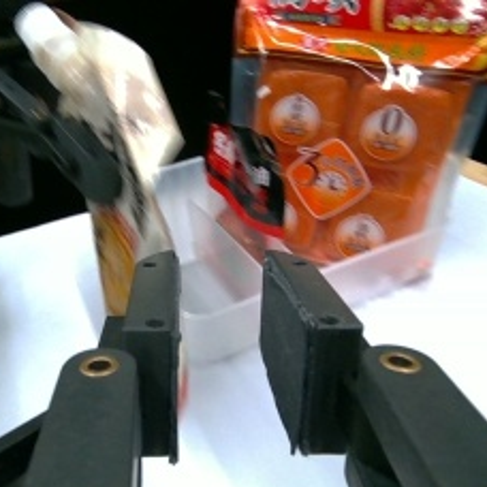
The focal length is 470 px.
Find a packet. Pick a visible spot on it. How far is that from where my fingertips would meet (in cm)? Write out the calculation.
Where the fingertips would meet: at (217, 291), depth ≈ 11.2 cm
Packet: at (366, 75), depth ≈ 32.3 cm
Ahead = object depth − fingertip depth = 32.3 − 11.2 = 21.1 cm
Right of the fingertips ≈ 12.1 cm
Down from the fingertips ≈ -13.6 cm
Total distance = √(ahead² + right² + down²) = √(21.1² + 12.1² + (-13.6)²) = 27.9 cm
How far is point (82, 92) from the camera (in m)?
0.179
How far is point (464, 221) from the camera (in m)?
0.424
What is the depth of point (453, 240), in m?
0.401
